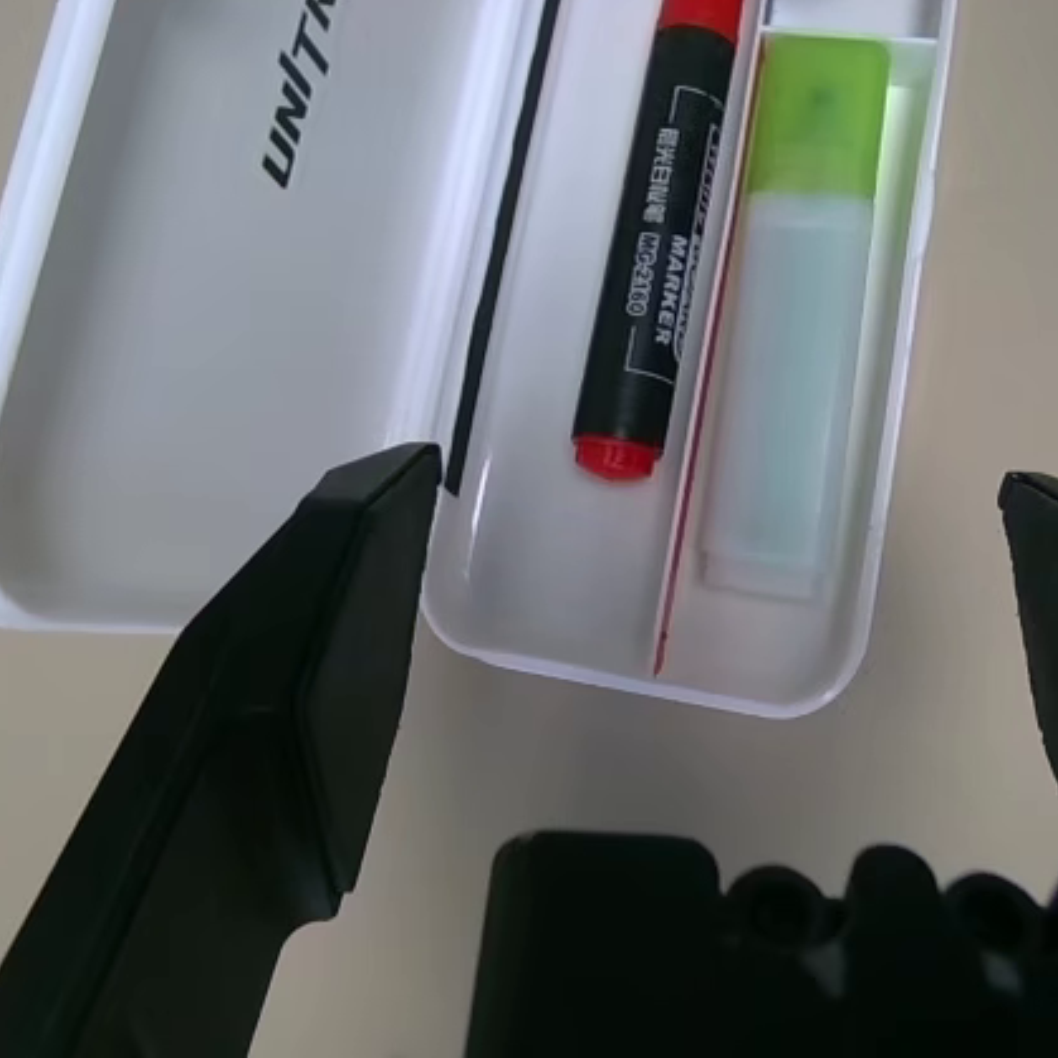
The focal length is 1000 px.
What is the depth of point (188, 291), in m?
0.149
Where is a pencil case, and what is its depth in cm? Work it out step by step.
Location: (228, 352)
Edge pixels: (9, 179), (916, 287)
Size in pixels = sqrt((916 - 9)**2 + (287 - 179)**2) = 913 px
Real size ~ 15.5 cm
Distance = focal length * real size / size in pixels = 1000 * 15.5 / 913 = 17.0 cm
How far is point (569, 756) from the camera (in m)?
0.195
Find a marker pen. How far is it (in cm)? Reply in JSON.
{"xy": [660, 225], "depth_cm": 19.8}
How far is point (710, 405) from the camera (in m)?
0.202
